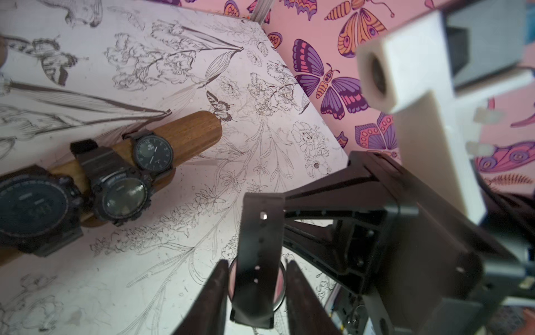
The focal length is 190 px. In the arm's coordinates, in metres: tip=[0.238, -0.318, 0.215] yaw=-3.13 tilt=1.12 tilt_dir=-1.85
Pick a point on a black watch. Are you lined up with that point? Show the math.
Black watch: pixel (41, 200)
Where the gripper would land, going straight down: (258, 270)
Error right in the image ≈ -0.129 m
Error up in the image ≈ 0.048 m
Image right, in the arm's axes = (cos(yaw), sin(yaw)) = (cos(-3.13), sin(-3.13)) = (-1.000, -0.012)
Image up, in the arm's axes = (-sin(yaw), cos(yaw)) = (0.012, -1.000)
Move = error right × image right + error up × image up = -0.129 × (-1.000, -0.012) + 0.048 × (0.012, -1.000) = (0.130, -0.046) m
New position = tip + move = (0.238, -0.318) + (0.130, -0.046) = (0.368, -0.364) m
Length of the move = √(0.130² + (-0.046)²) = 0.138 m
Lined up (within 0.02 m)? 0.138 ≥ 0.02, so no
